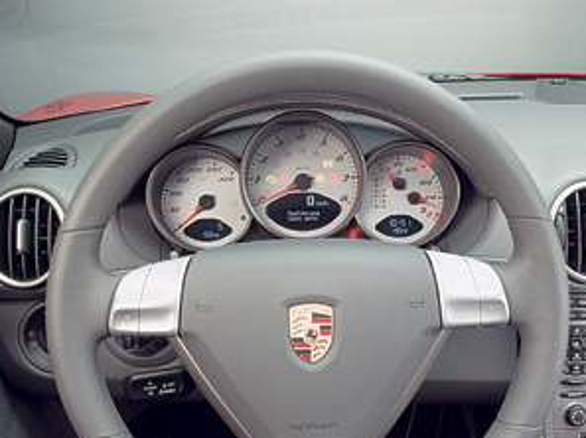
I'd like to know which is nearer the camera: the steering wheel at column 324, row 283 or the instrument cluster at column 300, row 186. steering wheel
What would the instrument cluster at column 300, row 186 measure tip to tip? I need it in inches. 10.6
